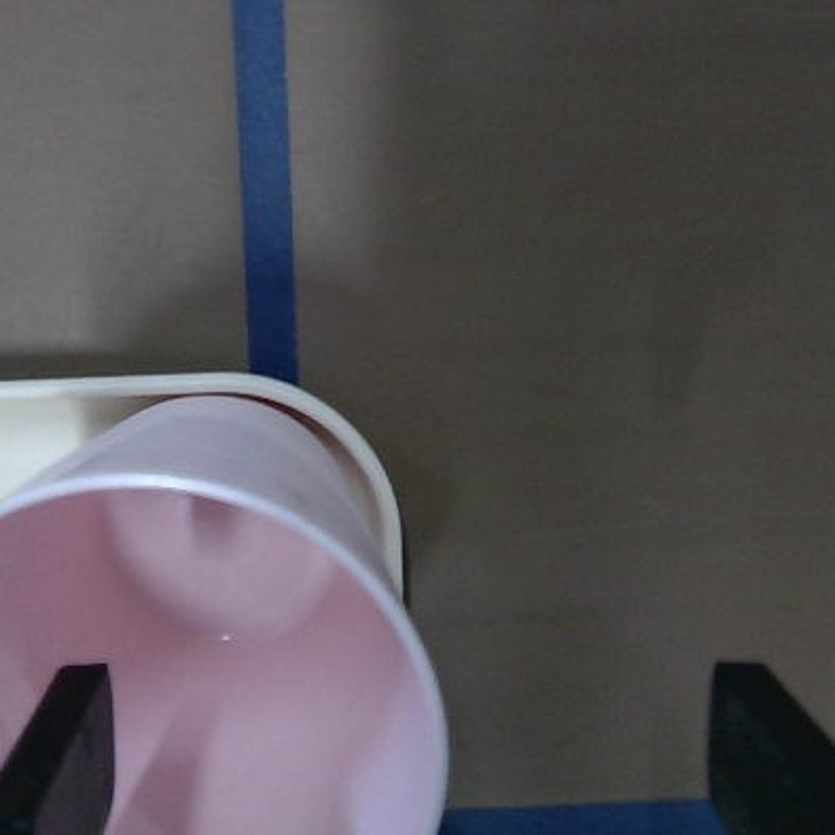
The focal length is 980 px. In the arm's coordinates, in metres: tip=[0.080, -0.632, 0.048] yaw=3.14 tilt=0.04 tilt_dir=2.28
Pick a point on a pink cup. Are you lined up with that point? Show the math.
Pink cup: at (196, 554)
Going straight down, the gripper lands at: (420, 682)
Gap right in the picture ≈ -0.043 m
Gap up in the picture ≈ 0.005 m
Picture right, in the arm's axes = (cos(yaw), sin(yaw)) = (cos(3.14), sin(3.14)) = (-1.000, 0.002)
Picture up, in the arm's axes = (-sin(yaw), cos(yaw)) = (-0.002, -1.000)
Move = gap right * picture right + gap up * picture up = -0.043 * (-1.000, 0.002) + 0.005 * (-0.002, -1.000) = (0.043, -0.005) m
New position = tip + move = (0.080, -0.632) + (0.043, -0.005) = (0.123, -0.637) m
Distance to move = sqrt(0.043^2 + (-0.005)^2) = 0.043 m
Lined up (within 0.02 m)? 0.043 >= 0.02, so no
